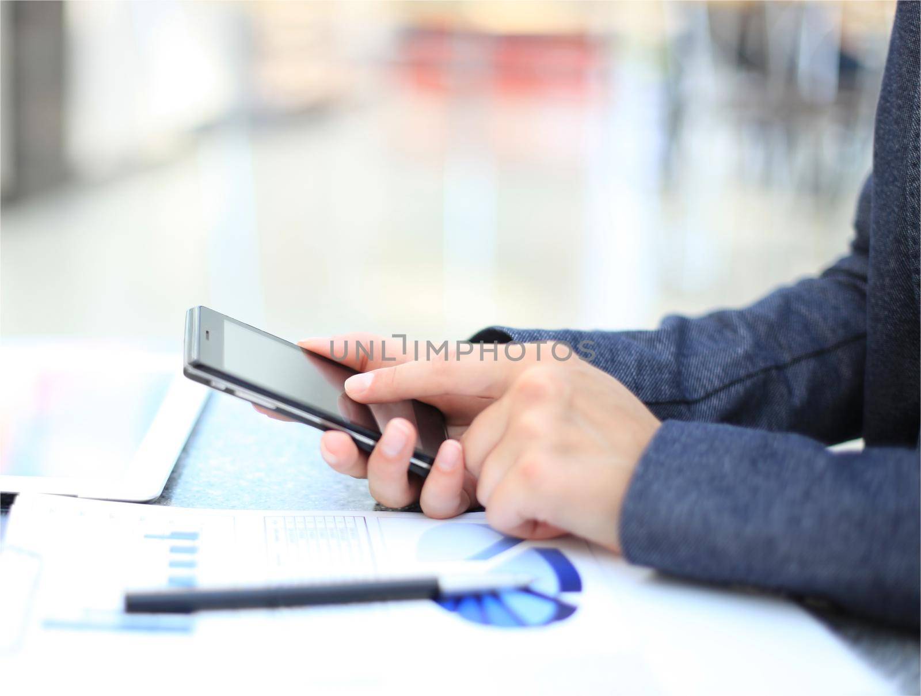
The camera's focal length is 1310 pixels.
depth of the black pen Seen from the camera, the black pen lies at a depth of 478 millimeters.
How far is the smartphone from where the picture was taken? The camera is separated from the smartphone by 555 millimeters.
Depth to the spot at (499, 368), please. The spot at (499, 368) is at a depth of 581 millimeters.
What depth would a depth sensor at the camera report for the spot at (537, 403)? Along the camera's viewing axis, the spot at (537, 403) is 543 millimeters out.
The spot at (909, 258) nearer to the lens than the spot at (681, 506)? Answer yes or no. no
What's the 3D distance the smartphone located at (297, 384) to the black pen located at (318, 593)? The distance separating the smartphone located at (297, 384) and the black pen located at (318, 593) is roughly 108 millimeters.
